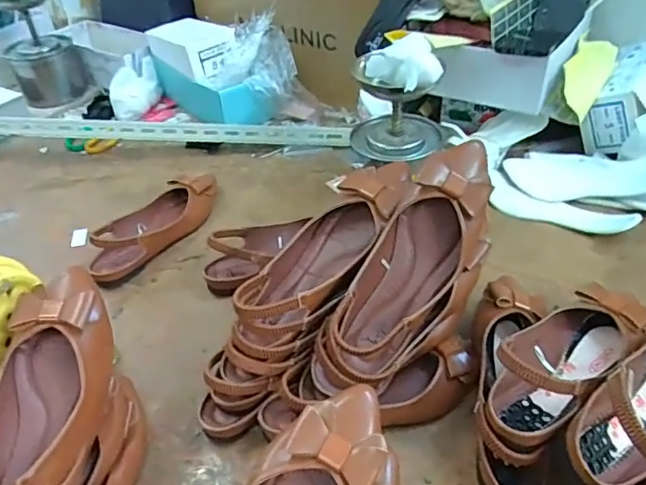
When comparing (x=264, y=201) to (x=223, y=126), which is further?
(x=223, y=126)

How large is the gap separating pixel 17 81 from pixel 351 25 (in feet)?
2.424

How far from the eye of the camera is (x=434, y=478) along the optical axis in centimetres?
51.9

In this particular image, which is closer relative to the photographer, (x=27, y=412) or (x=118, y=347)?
(x=27, y=412)

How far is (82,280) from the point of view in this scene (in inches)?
20.62

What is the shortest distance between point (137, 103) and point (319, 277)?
72.7 centimetres

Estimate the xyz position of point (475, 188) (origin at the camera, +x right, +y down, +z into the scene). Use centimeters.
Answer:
(15.0, -5.3, 52.4)

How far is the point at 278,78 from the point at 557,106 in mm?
507

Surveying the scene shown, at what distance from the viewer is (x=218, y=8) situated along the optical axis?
1193mm

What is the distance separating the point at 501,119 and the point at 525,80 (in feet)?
0.364

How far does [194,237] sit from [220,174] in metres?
0.179

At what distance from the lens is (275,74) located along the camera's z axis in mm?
1039

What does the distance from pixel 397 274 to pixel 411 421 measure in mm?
153

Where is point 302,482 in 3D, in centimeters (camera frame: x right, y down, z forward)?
(-1.6, 18.9, 42.0)

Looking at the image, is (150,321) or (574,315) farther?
(150,321)

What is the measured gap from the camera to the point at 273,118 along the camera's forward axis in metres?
1.082

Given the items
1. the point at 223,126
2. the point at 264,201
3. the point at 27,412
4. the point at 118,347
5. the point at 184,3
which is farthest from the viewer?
the point at 184,3

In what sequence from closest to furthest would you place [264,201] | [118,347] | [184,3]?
[118,347] → [264,201] → [184,3]

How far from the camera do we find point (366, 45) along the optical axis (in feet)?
3.016

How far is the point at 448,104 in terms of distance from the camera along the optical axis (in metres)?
1.036

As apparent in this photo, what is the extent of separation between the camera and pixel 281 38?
3.506ft

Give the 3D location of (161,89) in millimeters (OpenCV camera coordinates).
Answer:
(-365, -345, 1201)

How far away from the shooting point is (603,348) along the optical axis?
1.833ft
